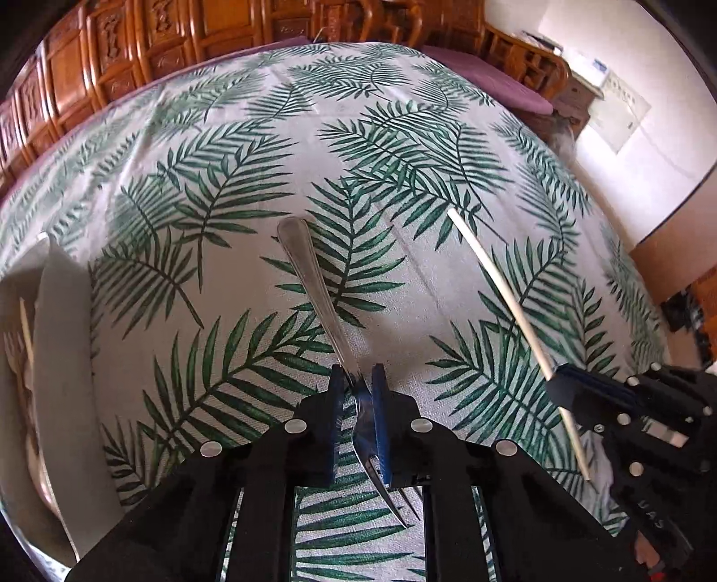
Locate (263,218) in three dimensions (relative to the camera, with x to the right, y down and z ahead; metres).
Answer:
(-0.061, -0.055, 0.164)

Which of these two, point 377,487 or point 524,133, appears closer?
point 377,487

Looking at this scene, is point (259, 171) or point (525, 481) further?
point (259, 171)

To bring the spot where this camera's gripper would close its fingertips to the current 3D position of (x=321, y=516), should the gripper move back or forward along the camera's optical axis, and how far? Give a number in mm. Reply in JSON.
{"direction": "back", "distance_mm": 28}

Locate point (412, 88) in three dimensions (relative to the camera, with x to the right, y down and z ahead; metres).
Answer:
(0.071, -0.282, 0.274)

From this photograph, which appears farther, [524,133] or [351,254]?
[524,133]

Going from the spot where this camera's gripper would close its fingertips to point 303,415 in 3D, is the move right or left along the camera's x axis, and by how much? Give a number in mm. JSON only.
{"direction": "left", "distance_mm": 18}

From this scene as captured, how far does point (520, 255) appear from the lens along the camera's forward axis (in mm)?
175

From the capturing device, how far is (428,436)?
0.244 feet

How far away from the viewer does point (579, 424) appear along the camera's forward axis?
9.4 centimetres

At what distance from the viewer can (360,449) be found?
0.118m

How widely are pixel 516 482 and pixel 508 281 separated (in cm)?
14.1

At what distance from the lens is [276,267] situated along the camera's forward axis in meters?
0.151

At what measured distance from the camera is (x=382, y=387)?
0.103m

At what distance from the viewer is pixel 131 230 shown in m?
0.153

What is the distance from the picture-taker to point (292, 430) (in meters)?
0.077

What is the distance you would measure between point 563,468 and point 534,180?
26.0 centimetres

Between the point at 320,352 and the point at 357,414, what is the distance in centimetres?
3.6

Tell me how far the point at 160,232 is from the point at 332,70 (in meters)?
0.323

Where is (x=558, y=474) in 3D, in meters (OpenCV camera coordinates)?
(0.127, 0.108, 0.115)

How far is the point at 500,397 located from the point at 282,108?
0.313 metres

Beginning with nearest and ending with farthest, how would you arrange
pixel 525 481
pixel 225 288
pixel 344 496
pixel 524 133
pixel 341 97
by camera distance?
pixel 525 481
pixel 344 496
pixel 225 288
pixel 341 97
pixel 524 133

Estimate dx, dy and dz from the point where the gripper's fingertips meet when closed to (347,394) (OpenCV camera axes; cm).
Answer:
(-0.5, 0.8, -0.2)

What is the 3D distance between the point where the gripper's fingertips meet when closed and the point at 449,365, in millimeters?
49

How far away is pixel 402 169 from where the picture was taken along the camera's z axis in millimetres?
196

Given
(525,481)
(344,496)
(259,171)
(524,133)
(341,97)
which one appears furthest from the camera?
(524,133)

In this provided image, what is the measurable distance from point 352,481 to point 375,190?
0.588 ft
